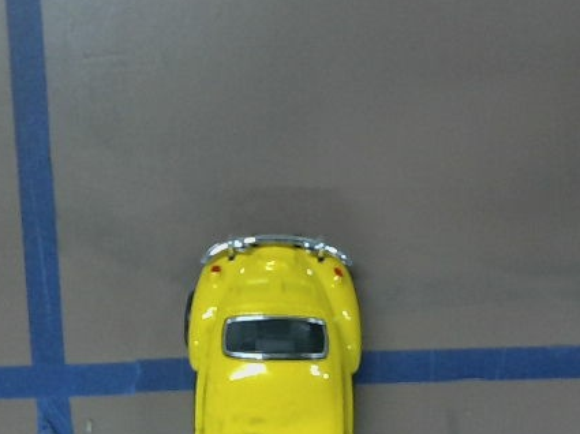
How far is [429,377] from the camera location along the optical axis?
0.192 metres

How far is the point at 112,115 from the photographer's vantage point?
184 millimetres

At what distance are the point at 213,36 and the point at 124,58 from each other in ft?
0.087

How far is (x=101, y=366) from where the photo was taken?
189mm

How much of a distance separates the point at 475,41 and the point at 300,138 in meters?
0.057

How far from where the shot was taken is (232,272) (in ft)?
0.551

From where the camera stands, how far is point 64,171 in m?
0.185

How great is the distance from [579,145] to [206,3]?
0.116 m

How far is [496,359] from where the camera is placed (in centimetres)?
19.2

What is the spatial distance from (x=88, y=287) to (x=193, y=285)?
31mm

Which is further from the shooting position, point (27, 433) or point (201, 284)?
point (27, 433)

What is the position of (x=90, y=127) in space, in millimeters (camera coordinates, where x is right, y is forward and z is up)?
(-58, 184, 26)

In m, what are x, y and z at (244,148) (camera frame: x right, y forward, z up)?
(-0.013, 0.186, 0.020)

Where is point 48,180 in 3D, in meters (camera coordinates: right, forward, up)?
(-0.071, 0.185, 0.011)

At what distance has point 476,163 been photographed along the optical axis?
0.188 m

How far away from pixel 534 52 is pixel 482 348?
0.088 meters

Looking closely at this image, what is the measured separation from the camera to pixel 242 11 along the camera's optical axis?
7.22 inches

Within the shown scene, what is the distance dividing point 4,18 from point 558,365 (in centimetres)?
19.3

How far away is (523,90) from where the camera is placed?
0.187 m

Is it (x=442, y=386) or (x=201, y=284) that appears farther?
(x=442, y=386)
